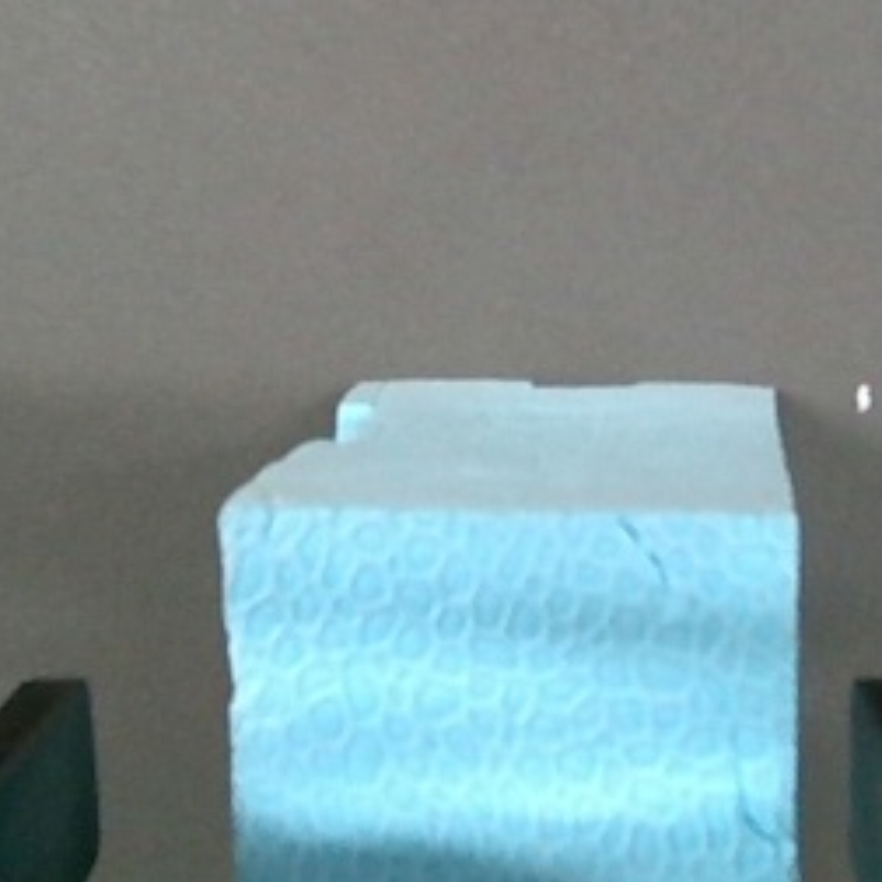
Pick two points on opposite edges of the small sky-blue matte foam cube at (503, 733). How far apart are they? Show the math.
Actual size ≈ 5.6 cm
Edge pixels: (230, 736), (797, 731)
Size in pixels = √((797 − 230)² + (736 − 731)²) = 567 px
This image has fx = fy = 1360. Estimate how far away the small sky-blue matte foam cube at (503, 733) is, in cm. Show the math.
Distance = focal length × actual size ÷ size in pixels = 1360 × 5.6 ÷ 567 = 13.4 cm
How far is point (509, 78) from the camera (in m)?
0.192
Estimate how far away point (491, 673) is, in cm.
13.2
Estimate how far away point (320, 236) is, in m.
0.195
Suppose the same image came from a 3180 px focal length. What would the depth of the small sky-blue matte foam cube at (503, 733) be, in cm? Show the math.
Distance = focal length × actual size ÷ size in pixels = 3180 × 5.6 ÷ 567 = 31.4 cm
